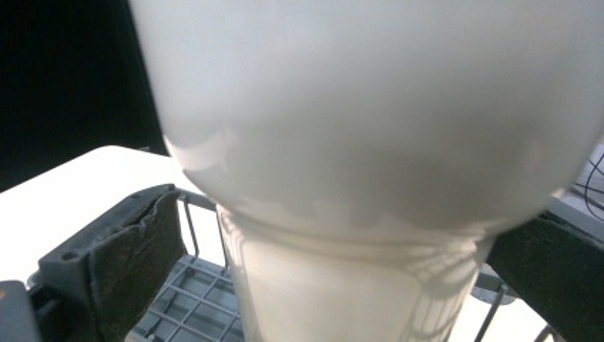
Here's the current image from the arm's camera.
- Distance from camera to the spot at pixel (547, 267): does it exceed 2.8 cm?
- Yes
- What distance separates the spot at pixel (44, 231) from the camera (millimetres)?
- Depth: 335 mm.
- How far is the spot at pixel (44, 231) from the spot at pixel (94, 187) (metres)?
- Straight line: 0.09 m.
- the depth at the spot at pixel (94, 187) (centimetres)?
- About 41 cm.
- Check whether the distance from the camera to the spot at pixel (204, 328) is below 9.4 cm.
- No
